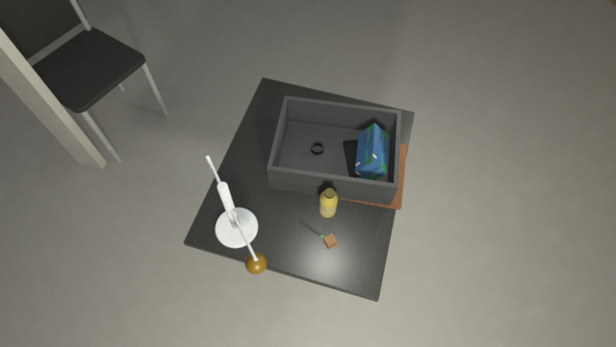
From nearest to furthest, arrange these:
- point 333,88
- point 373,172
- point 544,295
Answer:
point 373,172
point 544,295
point 333,88

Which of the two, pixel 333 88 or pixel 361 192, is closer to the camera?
pixel 361 192

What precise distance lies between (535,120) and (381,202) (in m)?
1.660

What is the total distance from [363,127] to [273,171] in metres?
0.401

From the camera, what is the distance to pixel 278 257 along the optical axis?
1178 millimetres

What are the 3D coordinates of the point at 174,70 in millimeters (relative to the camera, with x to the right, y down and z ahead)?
(-866, -669, 2547)

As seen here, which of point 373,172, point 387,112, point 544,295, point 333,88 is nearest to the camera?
point 373,172

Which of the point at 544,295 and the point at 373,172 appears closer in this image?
the point at 373,172

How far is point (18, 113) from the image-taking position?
2.344m

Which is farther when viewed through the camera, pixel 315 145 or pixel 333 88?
pixel 333 88

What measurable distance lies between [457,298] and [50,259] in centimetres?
195.6

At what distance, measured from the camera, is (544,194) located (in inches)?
83.64

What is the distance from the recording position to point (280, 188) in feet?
4.231

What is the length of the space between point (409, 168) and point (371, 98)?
1.776 feet

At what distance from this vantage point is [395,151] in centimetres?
123.4

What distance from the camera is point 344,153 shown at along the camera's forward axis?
4.469 feet

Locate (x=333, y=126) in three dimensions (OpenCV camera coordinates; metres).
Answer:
(0.092, -0.172, 1.427)

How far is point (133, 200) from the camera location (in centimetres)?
206.5

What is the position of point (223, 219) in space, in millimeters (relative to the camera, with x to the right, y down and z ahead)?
(-263, 145, 1221)

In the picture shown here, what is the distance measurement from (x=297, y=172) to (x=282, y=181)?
3.13 inches

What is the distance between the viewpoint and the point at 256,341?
172.4 cm

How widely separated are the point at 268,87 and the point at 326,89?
1018 millimetres

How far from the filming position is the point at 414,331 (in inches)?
69.11
